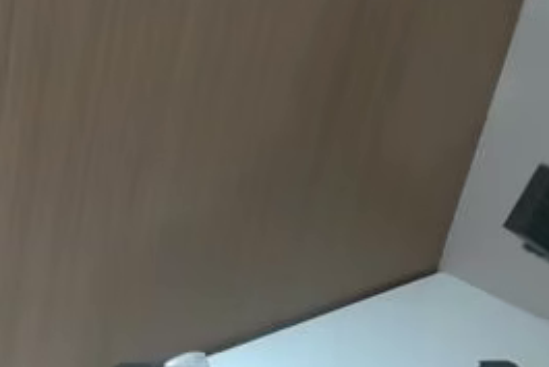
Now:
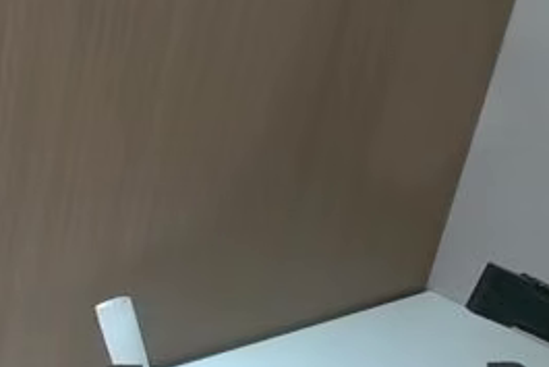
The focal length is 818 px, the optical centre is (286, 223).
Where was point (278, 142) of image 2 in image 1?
[296, 126]
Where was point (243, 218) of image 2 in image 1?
[259, 207]
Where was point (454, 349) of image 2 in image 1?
[469, 335]
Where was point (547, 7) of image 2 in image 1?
out of view
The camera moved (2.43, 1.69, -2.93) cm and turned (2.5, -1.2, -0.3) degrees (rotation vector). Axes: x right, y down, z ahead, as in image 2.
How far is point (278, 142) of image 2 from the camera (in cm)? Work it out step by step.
In image 1: (296, 126)
Lens distortion: small
With the camera's turn undone = (296, 126) rotated by (-2.5, 1.2, 0.3) degrees = (313, 162)
Shift in x = 313 - 278 = 35 px
Pixels from centre = 313 - 286 = 27 px
Depth = (focal length * move right - pixels from centre * move ahead) / shift = (818 * 2.43 - 27 * (-2.93)) / 35 = (1987.74 - (-79.11)) / 35 = 2066.85 / 35 = 59.1 cm
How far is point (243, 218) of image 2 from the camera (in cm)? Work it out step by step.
In image 1: (259, 207)
Lens distortion: small
With the camera's turn undone = (259, 207) rotated by (-2.5, 1.2, 0.3) degrees = (276, 243)
Shift in x = 276 - 243 = 33 px
Pixels from centre = 276 - 286 = -10 px
Depth = (focal length * move right - pixels from centre * move ahead) / shift = (818 * 2.43 - (-10) * (-2.93)) / 33 = (1987.74 - 29.3) / 33 = 1958.44 / 33 = 59.3 cm
